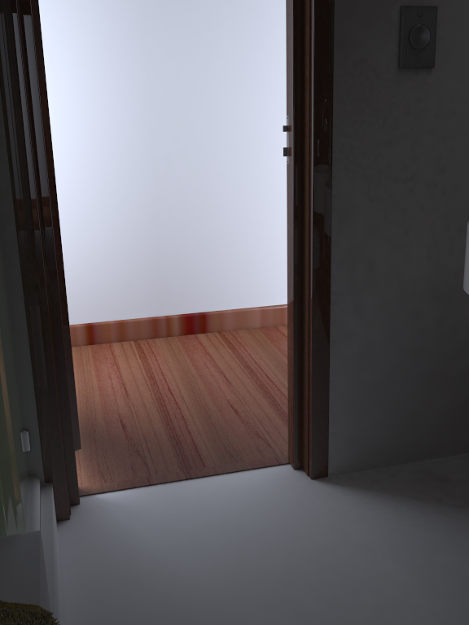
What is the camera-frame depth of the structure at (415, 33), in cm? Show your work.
Edge pixels: (419, 5), (416, 68)
Actual size parallel to the image plane ≈ 17.4 cm
Size in the image = √((419 − 416)² + (68 − 5)²) = 63 px
Focal length ≈ 720 px
Depth = focal length × actual size / size in the image = 720 × 17.4 / 63 = 198.9 cm
